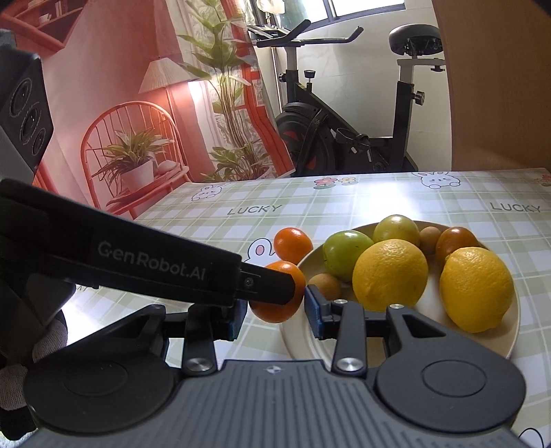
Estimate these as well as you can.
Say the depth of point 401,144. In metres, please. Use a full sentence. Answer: The depth of point 401,144 is 0.873 metres.
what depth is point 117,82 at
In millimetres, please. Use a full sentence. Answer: The distance between the lens and point 117,82 is 688 millimetres.
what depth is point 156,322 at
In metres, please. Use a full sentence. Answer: Point 156,322 lies at roughly 0.074 metres from the camera.
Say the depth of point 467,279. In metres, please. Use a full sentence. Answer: The estimated depth of point 467,279 from the camera is 0.134 metres.
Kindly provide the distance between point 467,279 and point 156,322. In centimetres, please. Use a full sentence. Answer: The distance of point 467,279 from point 156,322 is about 17.9 centimetres.
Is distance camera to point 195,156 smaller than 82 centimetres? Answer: No.
